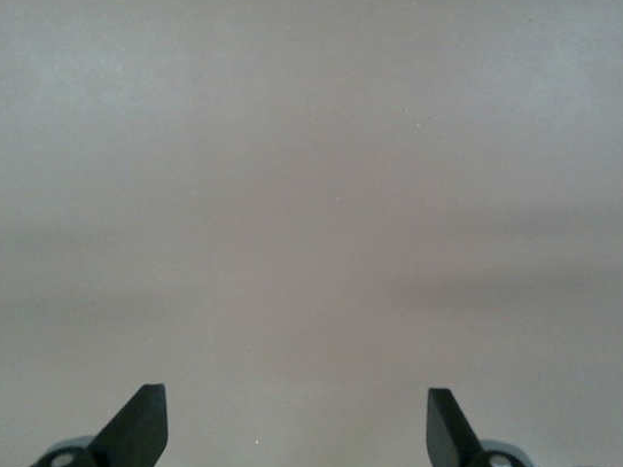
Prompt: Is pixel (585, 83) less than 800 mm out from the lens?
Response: yes

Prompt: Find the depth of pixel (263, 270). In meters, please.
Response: 0.562

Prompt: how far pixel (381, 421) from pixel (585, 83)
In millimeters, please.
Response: 499

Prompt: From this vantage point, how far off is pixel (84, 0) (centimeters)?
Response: 49.4

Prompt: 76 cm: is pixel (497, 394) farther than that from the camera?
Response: no

